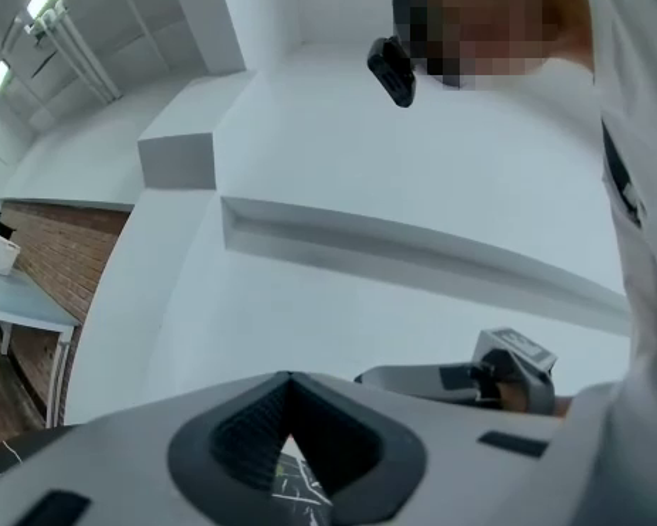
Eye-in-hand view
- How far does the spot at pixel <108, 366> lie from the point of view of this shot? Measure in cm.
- about 42.6 centimetres
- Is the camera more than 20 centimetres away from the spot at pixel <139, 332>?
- yes
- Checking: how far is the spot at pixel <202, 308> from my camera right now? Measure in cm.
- about 67.7 centimetres
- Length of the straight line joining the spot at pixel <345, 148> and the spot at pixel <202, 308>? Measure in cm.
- about 80.7 centimetres
